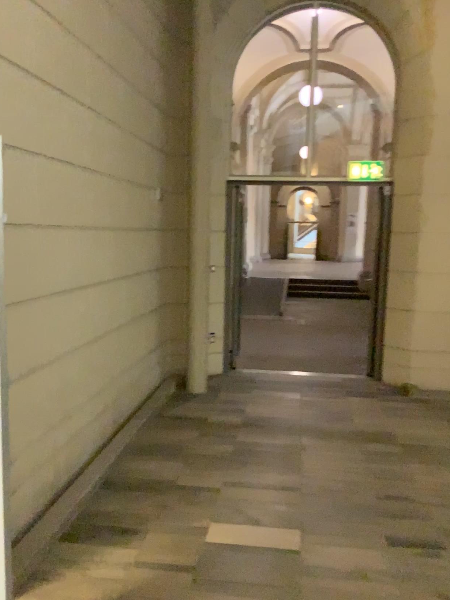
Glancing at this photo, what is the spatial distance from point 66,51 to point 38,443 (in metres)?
2.20

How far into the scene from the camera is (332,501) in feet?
11.4

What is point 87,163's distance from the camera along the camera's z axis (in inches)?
147

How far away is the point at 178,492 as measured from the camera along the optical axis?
3551 mm

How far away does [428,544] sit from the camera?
118 inches

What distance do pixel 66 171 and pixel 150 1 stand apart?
2358 mm

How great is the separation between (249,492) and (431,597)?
49.7 inches

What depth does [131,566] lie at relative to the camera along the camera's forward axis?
2.76 m

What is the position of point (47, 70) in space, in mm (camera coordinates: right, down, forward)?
(-940, -1212, 3074)

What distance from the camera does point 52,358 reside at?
333 cm

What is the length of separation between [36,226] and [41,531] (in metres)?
1.55

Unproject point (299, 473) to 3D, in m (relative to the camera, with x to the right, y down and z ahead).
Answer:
(0.50, 1.16, 3.86)

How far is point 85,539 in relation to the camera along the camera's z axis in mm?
2978

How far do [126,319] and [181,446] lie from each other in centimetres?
113

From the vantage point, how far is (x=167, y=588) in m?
2.60

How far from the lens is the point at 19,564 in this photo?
106 inches

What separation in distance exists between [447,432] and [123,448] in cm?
258

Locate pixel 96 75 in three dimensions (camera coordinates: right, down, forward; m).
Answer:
(-0.84, -1.46, 3.78)
